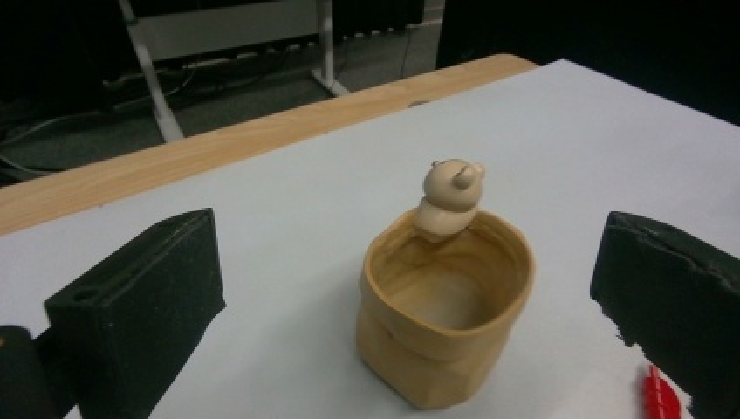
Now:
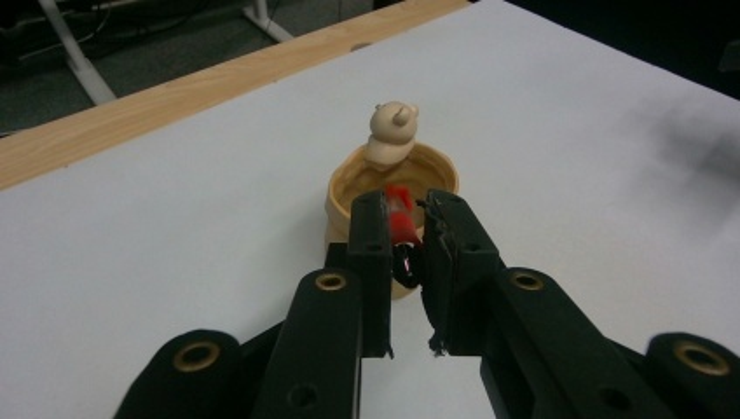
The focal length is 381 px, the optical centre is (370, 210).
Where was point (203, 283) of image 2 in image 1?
[209, 356]
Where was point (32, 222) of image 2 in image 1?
[51, 262]
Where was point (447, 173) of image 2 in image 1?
[518, 252]
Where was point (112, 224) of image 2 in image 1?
hidden
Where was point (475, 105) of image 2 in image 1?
[546, 170]
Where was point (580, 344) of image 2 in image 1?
on the gripper
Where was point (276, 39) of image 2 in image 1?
[335, 95]
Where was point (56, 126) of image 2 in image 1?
[107, 165]
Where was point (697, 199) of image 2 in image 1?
out of view
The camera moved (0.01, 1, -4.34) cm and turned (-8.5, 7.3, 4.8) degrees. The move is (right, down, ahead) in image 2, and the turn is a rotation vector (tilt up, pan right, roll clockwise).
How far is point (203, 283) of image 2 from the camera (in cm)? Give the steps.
In image 1: (209, 356)
Lens distortion: small
Corrected for the turn = (209, 356) rotated by (8.5, -7.3, -4.8) degrees = (169, 316)
Parallax in x = 169 - 203 = -34 px
Pixels from centre = 169 - 370 = -201 px
Depth = (focal length × move right - pixels from centre × move ahead) / parallax = (381 × 0.01 - (-201) × (-4.34)) / (-34) = (3.81 - 872.34) / (-34) = -868.53 / (-34) = 25.5 cm
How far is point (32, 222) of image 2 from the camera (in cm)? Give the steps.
In image 1: (51, 262)
Lens distortion: small
Corrected for the turn = (51, 262) rotated by (8.5, -7.3, -4.8) degrees = (-32, 240)
Parallax in x = -32 - 32 = -64 px
Pixels from centre = -32 - 370 = -402 px
Depth = (focal length × move right - pixels from centre × move ahead) / parallax = (381 × 0.01 - (-402) × (-4.34)) / (-64) = (3.81 - 1744.68) / (-64) = -1740.87 / (-64) = 27.2 cm
